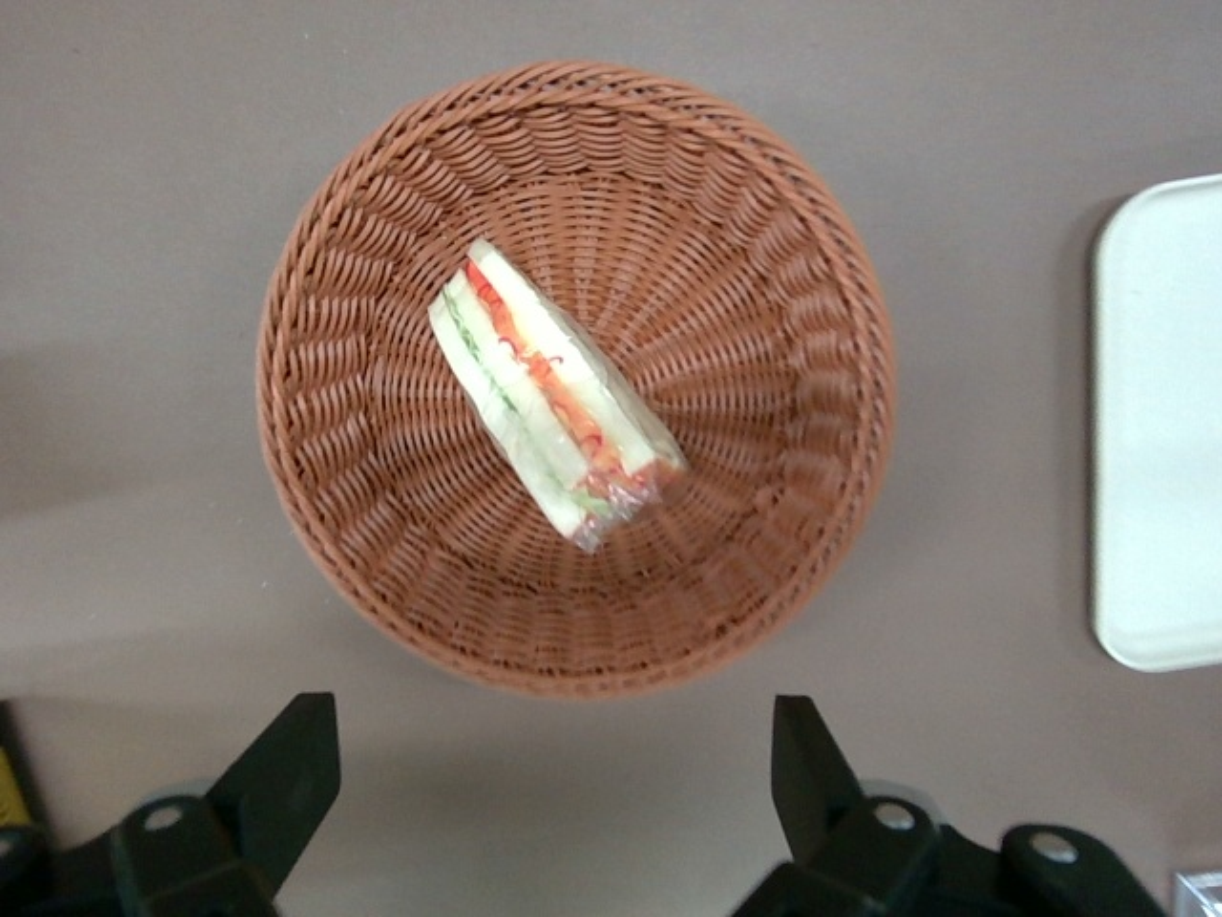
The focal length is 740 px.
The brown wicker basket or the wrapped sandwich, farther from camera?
The brown wicker basket.
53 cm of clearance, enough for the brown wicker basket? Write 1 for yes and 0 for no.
1
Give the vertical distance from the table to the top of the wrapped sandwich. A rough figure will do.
13 cm.
